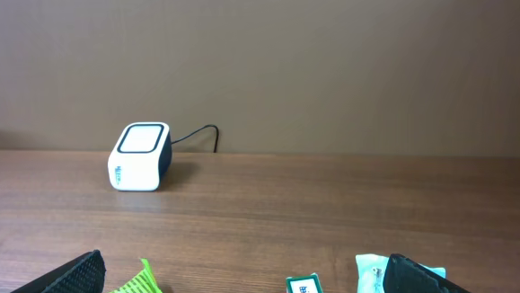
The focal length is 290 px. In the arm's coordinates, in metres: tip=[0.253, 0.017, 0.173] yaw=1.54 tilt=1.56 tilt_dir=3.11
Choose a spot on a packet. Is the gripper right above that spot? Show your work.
Packet: at (367, 289)
Spot straight below the gripper: below the image
Error right in the image ~ 0.115 m
Error up in the image ~ 0.131 m
Image right, in the arm's axes = (cos(yaw), sin(yaw)) = (cos(1.54), sin(1.54)) = (0.031, 1.000)
Image up, in the arm's axes = (-sin(yaw), cos(yaw)) = (-1.000, 0.031)
Move = error right * image right + error up * image up = 0.115 * (0.031, 1.000) + 0.131 * (-1.000, 0.031) = (-0.127, 0.119) m
New position = tip + move = (0.253, 0.017) + (-0.127, 0.119) = (0.126, 0.136) m
Length of the move = sqrt((-0.127)**2 + 0.119**2) = 0.174 m
Lined up (within 0.02 m)? 0.174 >= 0.02, so no
